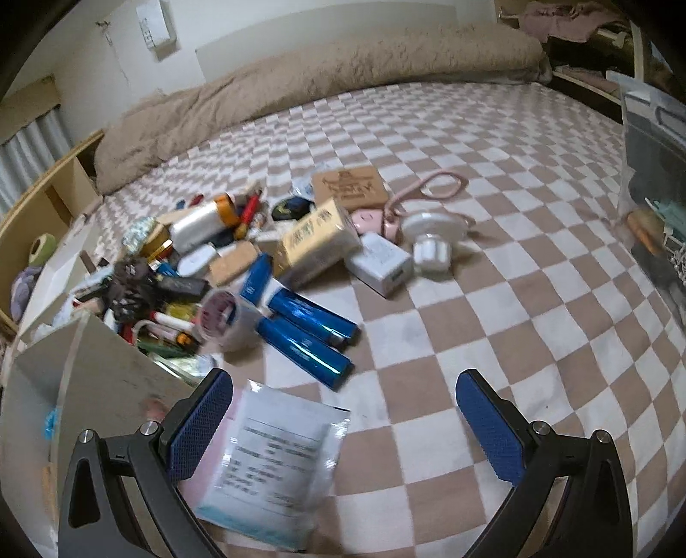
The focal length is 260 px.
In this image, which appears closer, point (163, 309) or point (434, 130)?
point (163, 309)

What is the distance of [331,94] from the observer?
66.2 cm

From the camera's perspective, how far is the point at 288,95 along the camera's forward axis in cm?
64.7

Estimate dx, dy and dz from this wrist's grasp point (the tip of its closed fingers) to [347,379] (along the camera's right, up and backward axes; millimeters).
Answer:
(0, -18, -37)

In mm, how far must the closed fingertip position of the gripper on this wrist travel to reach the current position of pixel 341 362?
38

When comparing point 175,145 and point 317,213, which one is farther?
point 175,145

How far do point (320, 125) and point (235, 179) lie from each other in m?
0.238

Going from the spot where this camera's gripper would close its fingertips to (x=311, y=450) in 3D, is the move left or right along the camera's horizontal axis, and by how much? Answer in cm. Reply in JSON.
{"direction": "left", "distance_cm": 2.1}

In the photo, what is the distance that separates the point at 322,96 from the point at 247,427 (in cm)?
88.5

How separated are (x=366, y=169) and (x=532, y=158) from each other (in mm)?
262

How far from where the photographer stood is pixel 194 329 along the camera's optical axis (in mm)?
203

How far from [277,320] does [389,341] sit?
8.6cm

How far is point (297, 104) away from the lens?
26.51 inches

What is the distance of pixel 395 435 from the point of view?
0.137 meters

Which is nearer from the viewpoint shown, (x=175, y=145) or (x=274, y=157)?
(x=274, y=157)

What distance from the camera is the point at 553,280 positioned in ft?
0.555

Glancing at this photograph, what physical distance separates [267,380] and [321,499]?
0.091 metres

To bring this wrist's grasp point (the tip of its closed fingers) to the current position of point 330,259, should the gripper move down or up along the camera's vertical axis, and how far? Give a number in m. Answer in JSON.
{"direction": "up", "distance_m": 0.065}

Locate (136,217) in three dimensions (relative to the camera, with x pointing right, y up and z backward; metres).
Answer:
(-0.508, 0.189, -0.473)

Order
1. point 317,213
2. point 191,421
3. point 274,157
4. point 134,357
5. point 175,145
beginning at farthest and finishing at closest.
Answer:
1. point 175,145
2. point 274,157
3. point 317,213
4. point 134,357
5. point 191,421

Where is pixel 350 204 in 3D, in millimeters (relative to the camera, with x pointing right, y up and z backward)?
(4, 88, -247)

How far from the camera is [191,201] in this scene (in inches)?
15.88

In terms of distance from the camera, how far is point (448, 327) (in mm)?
172

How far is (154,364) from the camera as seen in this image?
0.131 metres

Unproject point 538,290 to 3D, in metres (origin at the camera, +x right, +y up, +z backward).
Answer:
(0.152, 0.004, -0.169)

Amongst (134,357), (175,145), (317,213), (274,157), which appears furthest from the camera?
(175,145)

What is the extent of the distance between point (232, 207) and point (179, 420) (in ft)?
0.879
